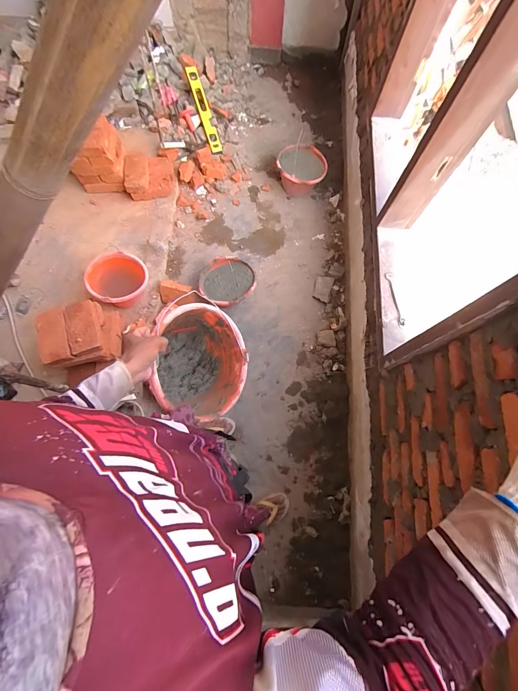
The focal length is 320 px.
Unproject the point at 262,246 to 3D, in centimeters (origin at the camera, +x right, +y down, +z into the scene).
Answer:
(2.2, -54.5, 175.6)

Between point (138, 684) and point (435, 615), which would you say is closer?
point (138, 684)

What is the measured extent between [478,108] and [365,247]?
62.2cm

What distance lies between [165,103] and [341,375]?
1863 mm

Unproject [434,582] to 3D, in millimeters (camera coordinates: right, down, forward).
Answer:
(164, 222, 300)

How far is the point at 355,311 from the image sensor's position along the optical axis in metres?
1.589

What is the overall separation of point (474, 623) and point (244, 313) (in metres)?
1.422

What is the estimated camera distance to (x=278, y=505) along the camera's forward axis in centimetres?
132.9

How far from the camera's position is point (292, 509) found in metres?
1.379

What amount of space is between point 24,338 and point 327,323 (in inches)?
58.67

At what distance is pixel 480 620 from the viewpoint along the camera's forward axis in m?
0.274

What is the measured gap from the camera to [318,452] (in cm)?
144.7

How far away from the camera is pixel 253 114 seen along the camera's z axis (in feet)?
6.737

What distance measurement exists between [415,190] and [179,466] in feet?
3.682

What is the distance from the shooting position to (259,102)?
2.088m

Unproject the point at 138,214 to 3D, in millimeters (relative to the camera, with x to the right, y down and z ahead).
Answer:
(-652, -709, 1739)

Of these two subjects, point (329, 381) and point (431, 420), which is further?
point (329, 381)

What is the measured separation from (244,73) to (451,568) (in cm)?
272.9

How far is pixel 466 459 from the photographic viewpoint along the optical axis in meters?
0.638

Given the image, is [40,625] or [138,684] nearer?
[40,625]

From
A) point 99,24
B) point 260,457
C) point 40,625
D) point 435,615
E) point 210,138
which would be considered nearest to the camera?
point 40,625

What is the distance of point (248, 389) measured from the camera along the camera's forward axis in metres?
1.485

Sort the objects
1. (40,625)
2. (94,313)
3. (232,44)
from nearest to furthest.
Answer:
(40,625) < (94,313) < (232,44)
